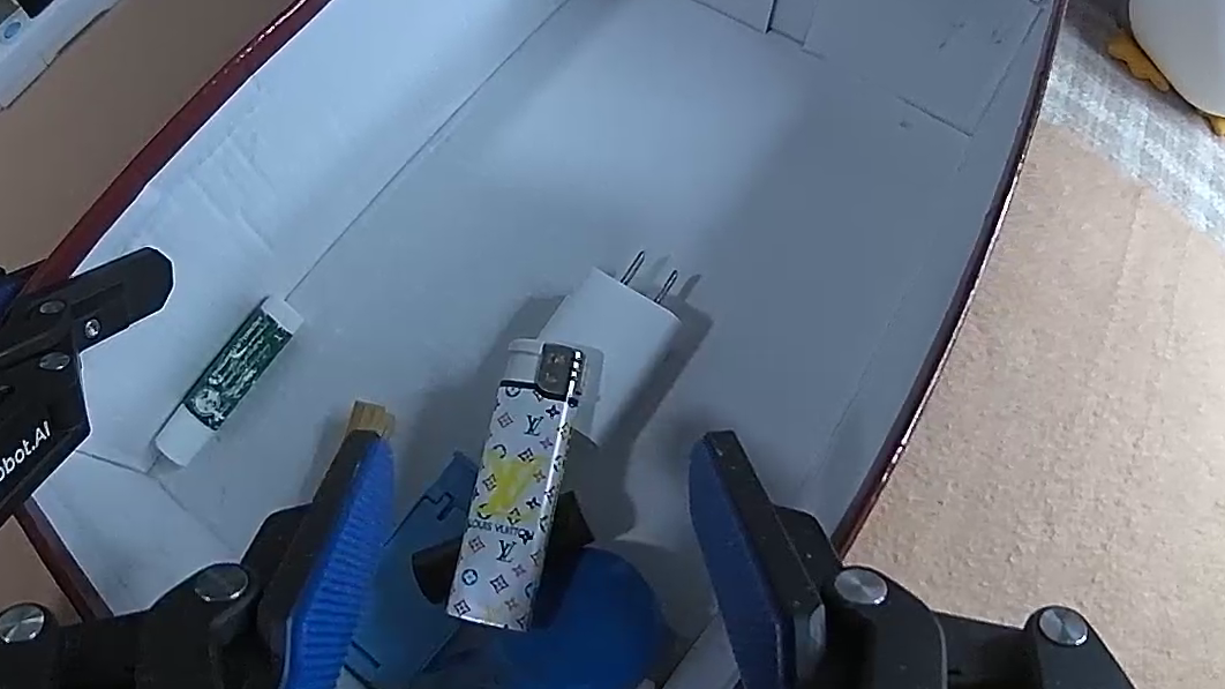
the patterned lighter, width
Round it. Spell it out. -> Two centimetres
